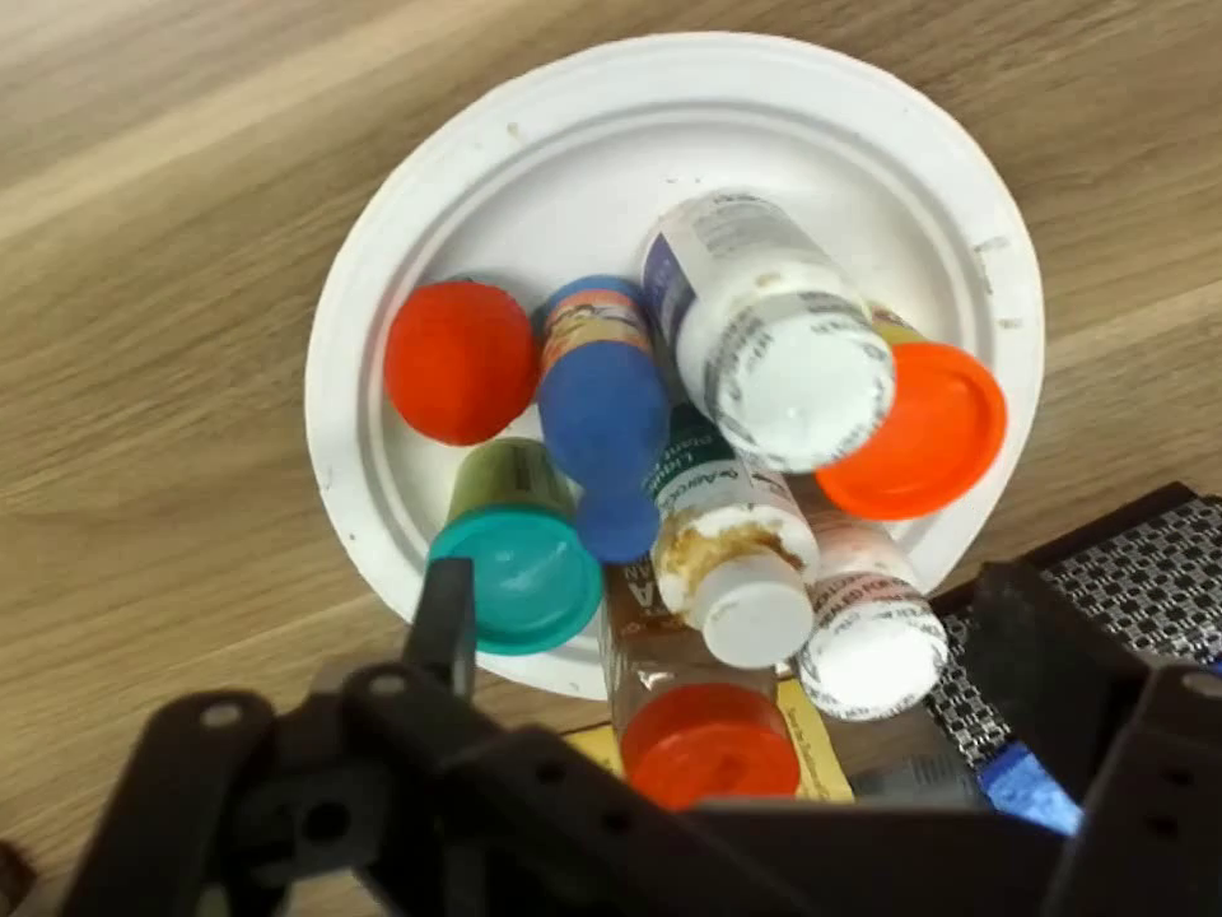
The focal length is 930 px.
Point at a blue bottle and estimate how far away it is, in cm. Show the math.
Pixel: (609, 395)
Edge pixels: (542, 436), (672, 404)
Size in pixels = √((672 - 542)² + (436 - 404)²) = 134 px
Actual size ≈ 3.3 cm
Depth = focal length · actual size / size in pixels = 930 · 3.3 / 134 = 22.9 cm
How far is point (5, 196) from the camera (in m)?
0.26
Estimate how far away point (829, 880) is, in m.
0.09
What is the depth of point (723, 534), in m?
0.23
